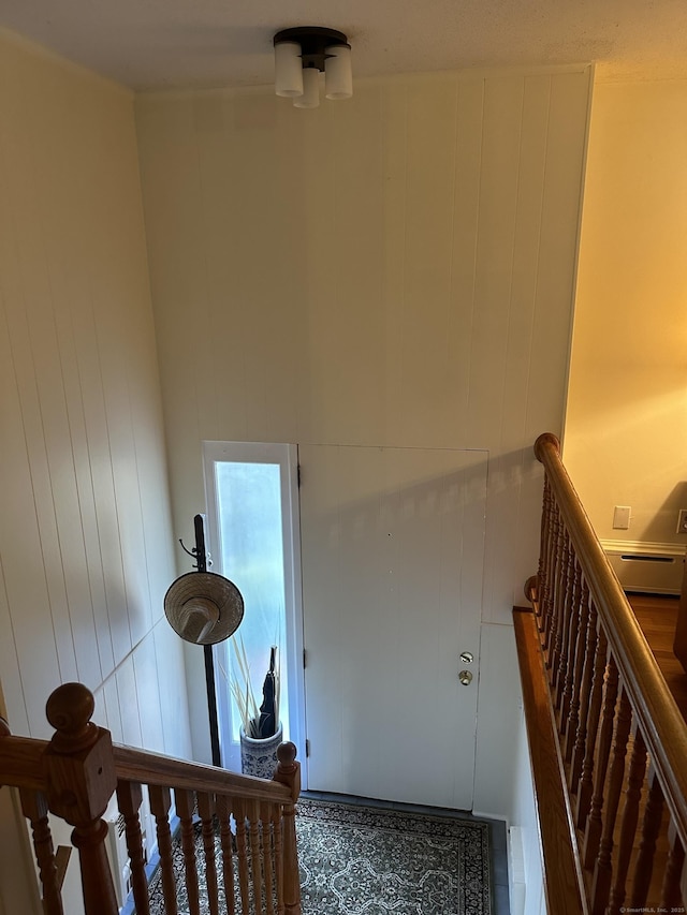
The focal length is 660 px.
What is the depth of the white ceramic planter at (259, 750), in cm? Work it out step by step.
Opposite edges: (280, 726), (243, 774)
Physical span: about 29.5 cm
Apparent span = sqrt((280 - 243)^2 + (774 - 726)^2) = 61 px
Distance = focal length * physical span / apparent span = 660 * 29.5 / 61 = 319.2 cm
